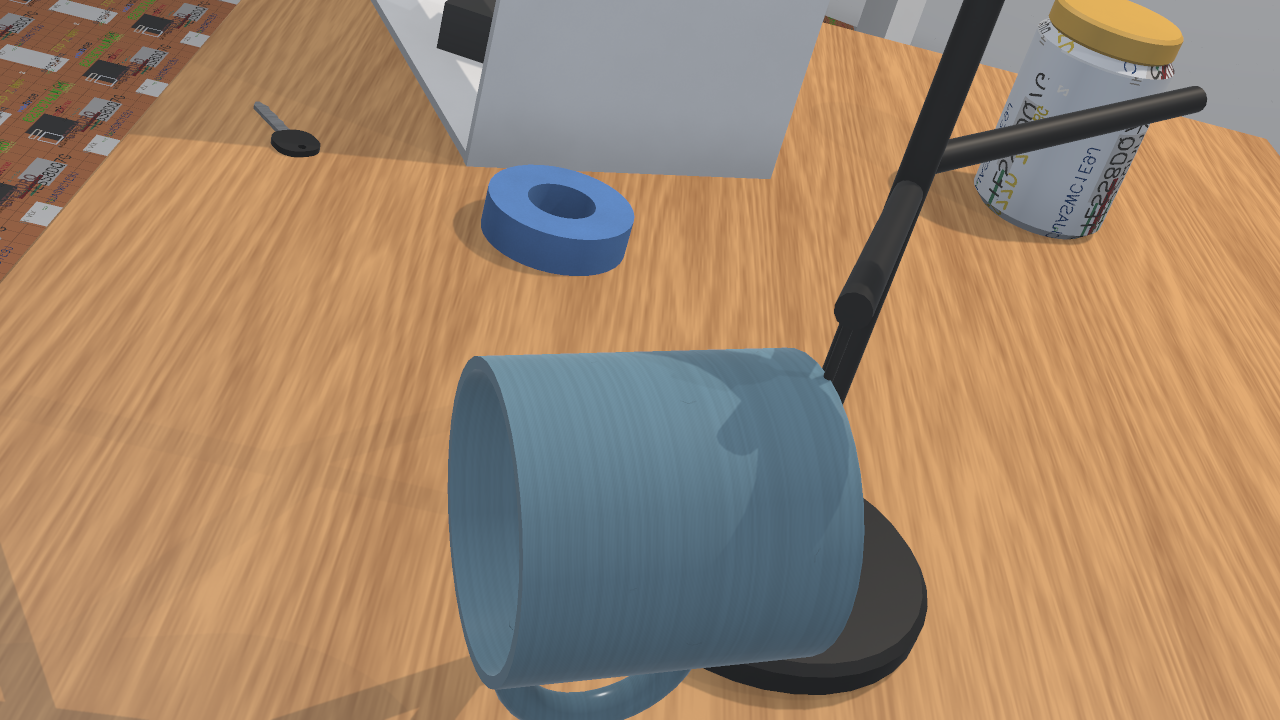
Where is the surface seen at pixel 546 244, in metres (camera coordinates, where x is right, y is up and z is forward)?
(-0.041, 0.051, 0.633)

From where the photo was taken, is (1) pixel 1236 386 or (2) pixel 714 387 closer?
(2) pixel 714 387

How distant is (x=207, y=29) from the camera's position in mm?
2793

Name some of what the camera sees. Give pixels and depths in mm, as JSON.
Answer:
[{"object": "key", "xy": [288, 137], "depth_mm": 678}, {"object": "jar", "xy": [1069, 79], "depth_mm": 763}]

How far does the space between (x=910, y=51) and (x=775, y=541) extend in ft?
2.553

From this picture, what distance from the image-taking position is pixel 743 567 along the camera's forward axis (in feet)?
1.016

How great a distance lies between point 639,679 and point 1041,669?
187mm

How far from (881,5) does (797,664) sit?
83.57 inches

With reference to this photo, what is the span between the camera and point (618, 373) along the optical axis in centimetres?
32.0

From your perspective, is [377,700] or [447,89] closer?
[377,700]

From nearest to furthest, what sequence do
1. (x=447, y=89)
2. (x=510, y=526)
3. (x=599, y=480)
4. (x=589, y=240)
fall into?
(x=599, y=480)
(x=510, y=526)
(x=589, y=240)
(x=447, y=89)

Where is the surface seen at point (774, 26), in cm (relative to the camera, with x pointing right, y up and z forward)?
(6.8, 16.8, 72.5)

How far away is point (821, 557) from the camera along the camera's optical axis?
316mm

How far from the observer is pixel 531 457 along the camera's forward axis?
0.297 m

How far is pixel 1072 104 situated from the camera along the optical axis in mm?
767

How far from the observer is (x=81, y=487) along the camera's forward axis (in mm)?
456

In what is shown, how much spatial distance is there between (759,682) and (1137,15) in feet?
1.624

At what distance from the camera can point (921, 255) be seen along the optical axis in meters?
0.751
